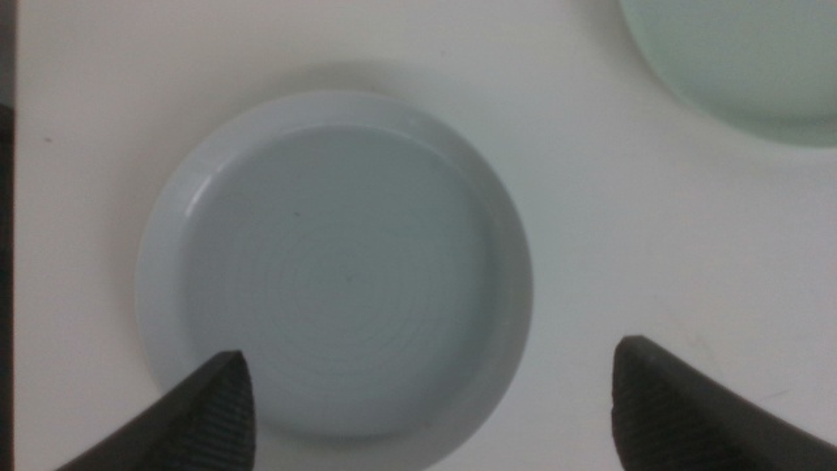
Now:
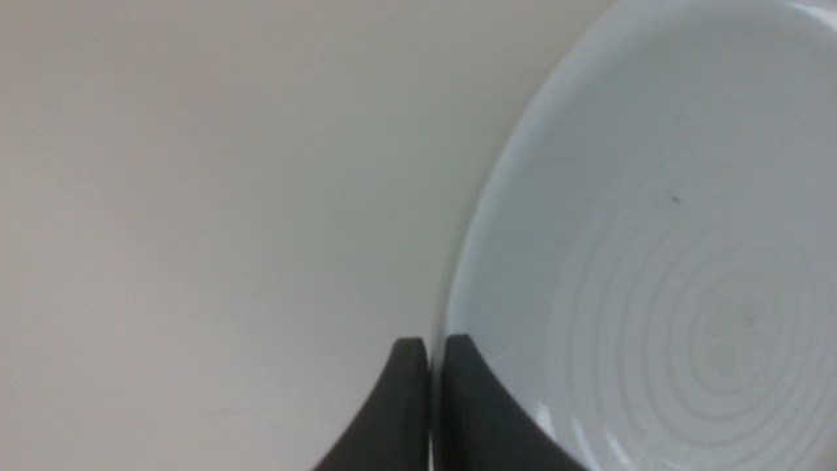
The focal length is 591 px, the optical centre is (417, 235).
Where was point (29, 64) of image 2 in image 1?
[42, 178]
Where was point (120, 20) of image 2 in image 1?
[92, 151]
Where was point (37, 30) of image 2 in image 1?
[47, 159]
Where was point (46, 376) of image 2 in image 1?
[37, 360]
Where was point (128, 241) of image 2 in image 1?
[89, 277]
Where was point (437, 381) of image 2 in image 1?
on the gripper
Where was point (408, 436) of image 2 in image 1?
on the gripper
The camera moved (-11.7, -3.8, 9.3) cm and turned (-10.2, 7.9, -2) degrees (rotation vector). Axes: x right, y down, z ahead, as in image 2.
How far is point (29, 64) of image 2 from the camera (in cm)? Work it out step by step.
In image 1: (42, 178)
Lens distortion: small
With the camera's turn undone = (42, 178) rotated by (10.2, -7.9, 2) degrees = (-98, 39)
Parallax in x = -98 - 29 = -127 px
Pixels from centre = -98 - 417 = -515 px
Depth = (focal length * move right - pixels from centre * move ahead) / parallax = (591 * (-11.7) - (-515) * 9.3) / (-127) = (-6914.7 - (-4789.5)) / (-127) = -2125.2 / (-127) = 16.7 cm
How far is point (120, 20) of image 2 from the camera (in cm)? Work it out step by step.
In image 1: (92, 151)
Lens distortion: small
With the camera's turn undone = (92, 151) rotated by (10.2, -7.9, 2) degrees = (-37, 11)
Parallax in x = -37 - 120 = -157 px
Pixels from centre = -37 - 417 = -454 px
Depth = (focal length * move right - pixels from centre * move ahead) / parallax = (591 * (-11.7) - (-454) * 9.3) / (-157) = (-6914.7 - (-4222.2)) / (-157) = -2692.5 / (-157) = 17.1 cm
